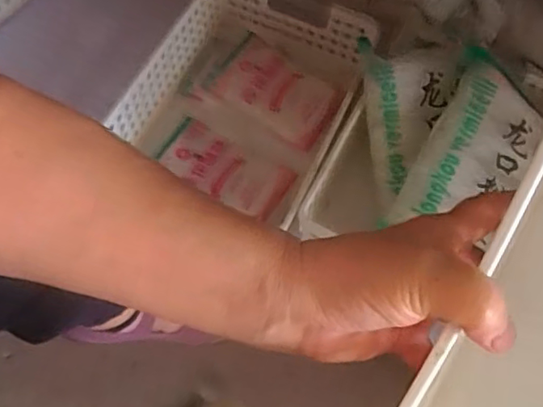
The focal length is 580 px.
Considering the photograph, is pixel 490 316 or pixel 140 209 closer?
pixel 490 316

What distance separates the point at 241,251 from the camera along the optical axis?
0.829ft

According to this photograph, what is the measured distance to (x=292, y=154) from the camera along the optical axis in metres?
0.663

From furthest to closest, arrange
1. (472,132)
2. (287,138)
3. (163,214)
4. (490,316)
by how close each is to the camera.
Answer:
(287,138) > (472,132) > (163,214) > (490,316)

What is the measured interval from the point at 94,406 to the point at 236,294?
1.733ft

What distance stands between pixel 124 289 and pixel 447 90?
1.412 feet

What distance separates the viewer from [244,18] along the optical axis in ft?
2.375

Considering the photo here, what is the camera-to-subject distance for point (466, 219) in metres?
0.272

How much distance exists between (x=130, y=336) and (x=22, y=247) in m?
0.452

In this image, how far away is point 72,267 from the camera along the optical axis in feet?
0.882

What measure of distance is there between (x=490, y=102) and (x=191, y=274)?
0.400m

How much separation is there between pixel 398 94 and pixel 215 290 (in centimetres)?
37.7

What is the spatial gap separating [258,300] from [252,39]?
515 mm

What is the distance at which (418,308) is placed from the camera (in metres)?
0.228

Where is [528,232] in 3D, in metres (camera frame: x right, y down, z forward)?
(0.144, 0.017, 0.320)

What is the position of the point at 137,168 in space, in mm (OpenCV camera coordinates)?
(-63, -17, 276)

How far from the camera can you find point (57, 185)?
0.858 ft

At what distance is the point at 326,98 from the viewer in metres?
0.664

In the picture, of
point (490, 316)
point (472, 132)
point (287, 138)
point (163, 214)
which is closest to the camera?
point (490, 316)

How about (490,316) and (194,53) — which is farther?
(194,53)

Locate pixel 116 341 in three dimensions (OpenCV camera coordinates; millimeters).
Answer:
(-187, 168, 710)

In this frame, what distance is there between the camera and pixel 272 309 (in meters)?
0.249

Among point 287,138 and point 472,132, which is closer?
point 472,132
